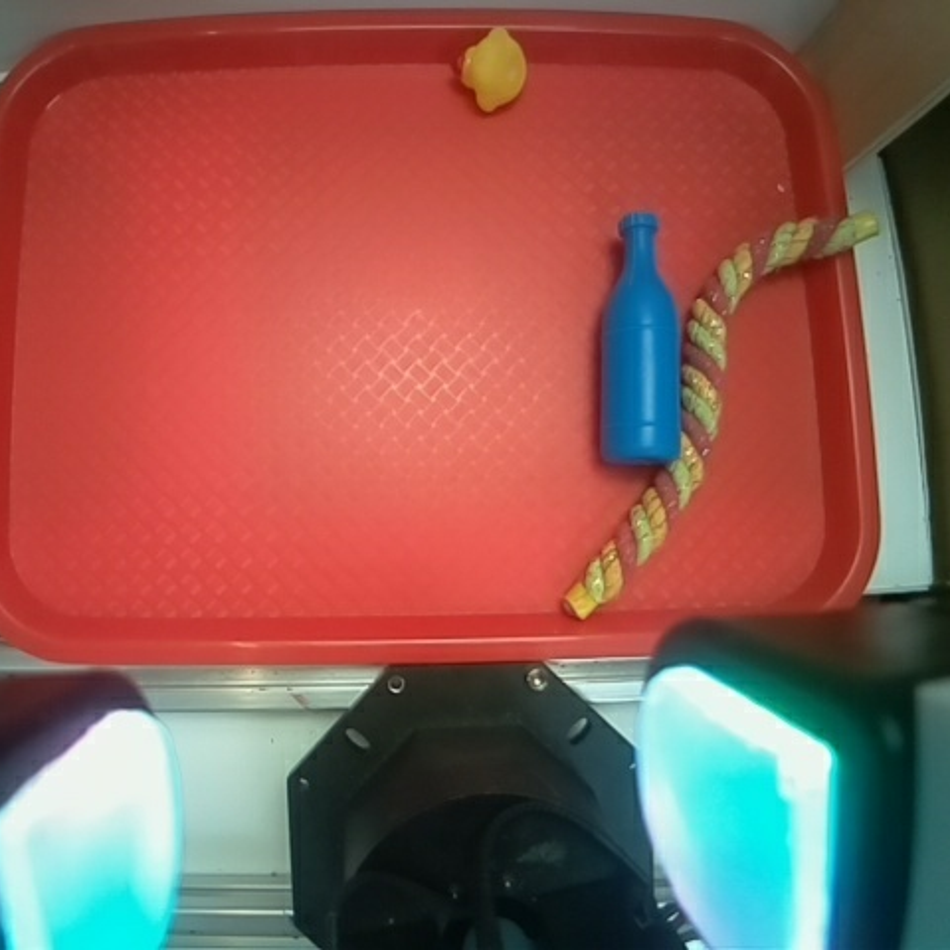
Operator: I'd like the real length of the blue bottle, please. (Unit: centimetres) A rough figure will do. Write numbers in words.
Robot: Eleven centimetres.
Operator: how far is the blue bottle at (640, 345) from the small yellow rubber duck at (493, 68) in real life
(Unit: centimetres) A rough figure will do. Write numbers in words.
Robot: Fifteen centimetres.
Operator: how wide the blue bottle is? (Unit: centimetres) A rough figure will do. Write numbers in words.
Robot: Three centimetres.
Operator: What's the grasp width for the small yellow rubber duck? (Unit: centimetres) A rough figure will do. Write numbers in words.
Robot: Three centimetres.
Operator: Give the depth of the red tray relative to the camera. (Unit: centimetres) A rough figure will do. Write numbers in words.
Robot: Twenty-nine centimetres.
